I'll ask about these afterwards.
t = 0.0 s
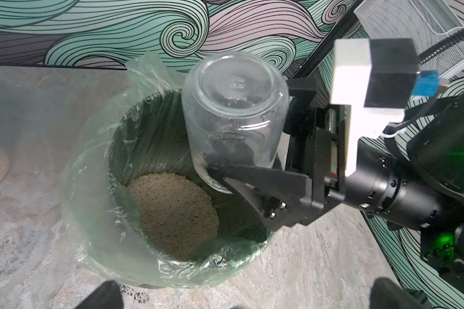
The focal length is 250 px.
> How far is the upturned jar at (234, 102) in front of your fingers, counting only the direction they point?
Roughly 0.110 m
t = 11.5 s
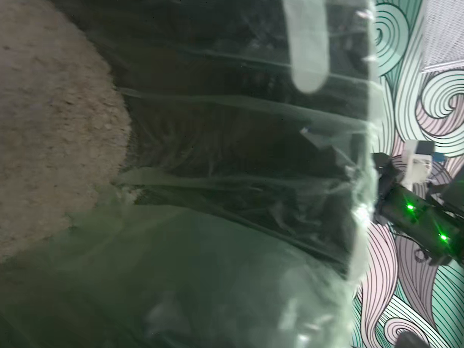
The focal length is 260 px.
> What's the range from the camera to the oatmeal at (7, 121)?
Roughly 0.164 m
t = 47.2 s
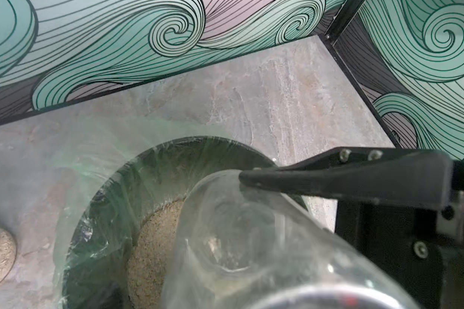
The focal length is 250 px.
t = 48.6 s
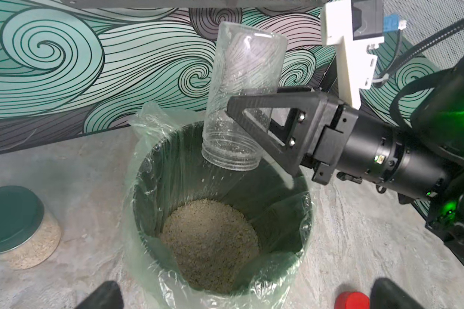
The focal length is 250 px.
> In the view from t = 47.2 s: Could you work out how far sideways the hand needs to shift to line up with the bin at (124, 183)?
0.103 m left
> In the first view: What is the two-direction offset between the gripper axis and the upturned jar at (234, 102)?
0.008 m left, 0.032 m up
